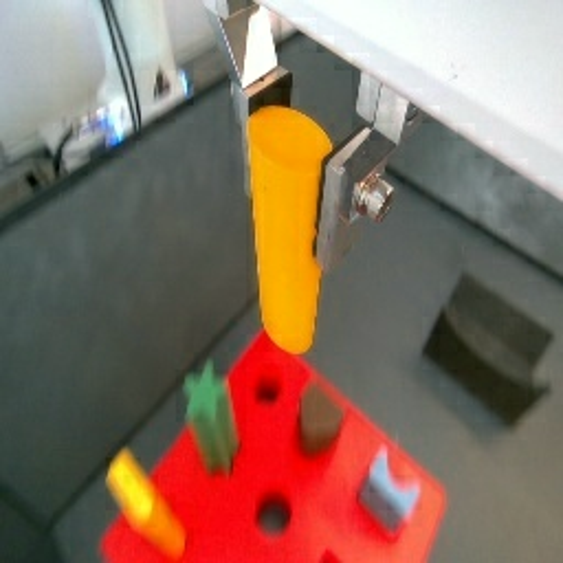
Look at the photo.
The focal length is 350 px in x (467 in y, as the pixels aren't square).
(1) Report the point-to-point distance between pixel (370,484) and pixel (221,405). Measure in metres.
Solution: around 0.139 m
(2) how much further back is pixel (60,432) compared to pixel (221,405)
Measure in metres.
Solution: around 0.089 m
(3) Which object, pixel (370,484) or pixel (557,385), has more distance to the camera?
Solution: pixel (557,385)
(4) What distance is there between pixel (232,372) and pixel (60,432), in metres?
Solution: around 0.186 m
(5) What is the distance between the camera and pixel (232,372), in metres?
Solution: around 0.390 m
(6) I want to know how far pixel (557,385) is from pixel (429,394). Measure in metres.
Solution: around 0.164 m
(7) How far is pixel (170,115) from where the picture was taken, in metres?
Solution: around 0.436 m
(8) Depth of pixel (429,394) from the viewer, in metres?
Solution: around 0.429 m
